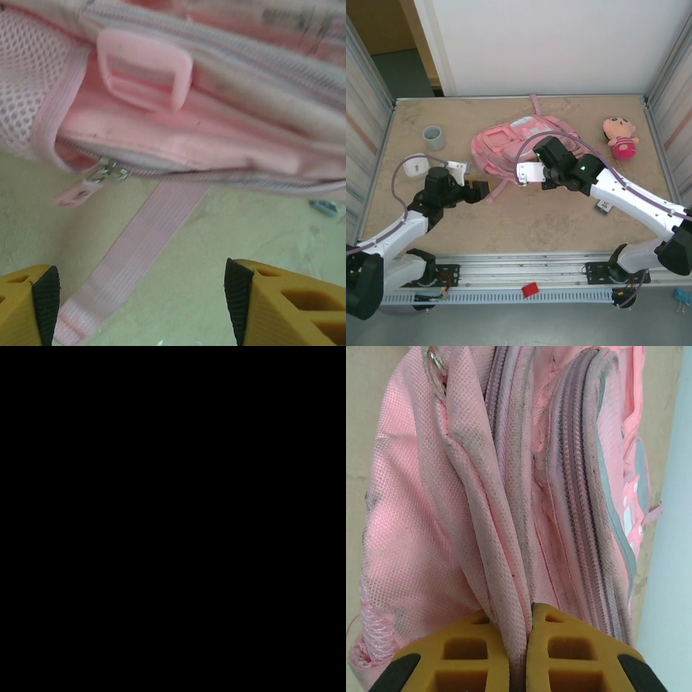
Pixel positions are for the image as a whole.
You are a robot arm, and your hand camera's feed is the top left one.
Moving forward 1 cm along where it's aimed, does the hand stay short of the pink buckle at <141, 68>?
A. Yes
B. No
A. Yes
